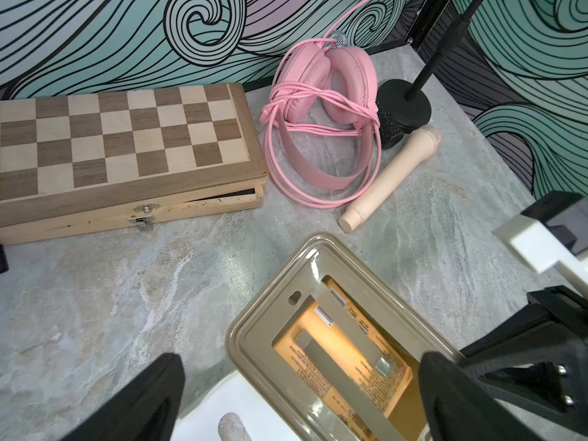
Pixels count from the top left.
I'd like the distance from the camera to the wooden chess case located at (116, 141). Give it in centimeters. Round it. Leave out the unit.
29

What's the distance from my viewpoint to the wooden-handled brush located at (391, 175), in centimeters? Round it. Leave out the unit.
37

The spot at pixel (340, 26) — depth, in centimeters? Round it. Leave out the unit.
46

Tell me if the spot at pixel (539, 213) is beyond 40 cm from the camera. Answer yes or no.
No

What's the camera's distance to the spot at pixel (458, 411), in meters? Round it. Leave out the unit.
0.07

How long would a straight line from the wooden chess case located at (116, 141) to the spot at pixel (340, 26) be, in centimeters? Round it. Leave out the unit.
41

